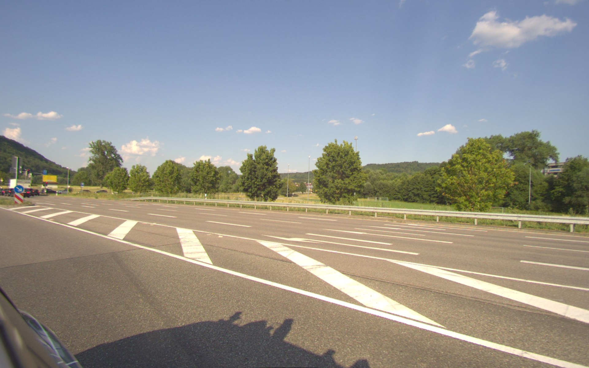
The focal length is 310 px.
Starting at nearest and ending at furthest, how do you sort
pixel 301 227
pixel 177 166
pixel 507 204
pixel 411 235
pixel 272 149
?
1. pixel 411 235
2. pixel 301 227
3. pixel 507 204
4. pixel 272 149
5. pixel 177 166

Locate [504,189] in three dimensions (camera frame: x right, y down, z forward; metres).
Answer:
(18.93, 0.55, 26.98)

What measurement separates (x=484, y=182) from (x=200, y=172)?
150 feet

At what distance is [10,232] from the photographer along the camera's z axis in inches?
327

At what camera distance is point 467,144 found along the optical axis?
27966 mm

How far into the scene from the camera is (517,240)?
10184 mm

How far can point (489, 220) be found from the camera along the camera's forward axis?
1739cm

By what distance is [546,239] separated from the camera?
10.7 metres

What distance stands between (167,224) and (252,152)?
37.1m

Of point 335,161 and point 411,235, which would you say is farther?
point 335,161

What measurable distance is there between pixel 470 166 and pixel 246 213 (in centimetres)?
2235

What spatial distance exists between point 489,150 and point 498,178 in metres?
2.73

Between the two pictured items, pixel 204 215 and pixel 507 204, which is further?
pixel 507 204

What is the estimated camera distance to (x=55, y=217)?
1192 cm

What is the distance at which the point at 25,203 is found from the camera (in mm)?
19148

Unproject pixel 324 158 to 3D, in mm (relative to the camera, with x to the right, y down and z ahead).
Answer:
(4265, -2911, 37400)

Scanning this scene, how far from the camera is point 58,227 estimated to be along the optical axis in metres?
9.28

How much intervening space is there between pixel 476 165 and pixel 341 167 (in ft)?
46.1

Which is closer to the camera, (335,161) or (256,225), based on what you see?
(256,225)

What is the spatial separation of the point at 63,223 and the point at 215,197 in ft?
72.9

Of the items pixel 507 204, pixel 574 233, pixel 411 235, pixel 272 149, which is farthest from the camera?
pixel 272 149

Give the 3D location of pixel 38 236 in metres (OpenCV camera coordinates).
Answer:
(-6.32, 1.31, 7.69)

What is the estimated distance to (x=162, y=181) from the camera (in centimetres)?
6788
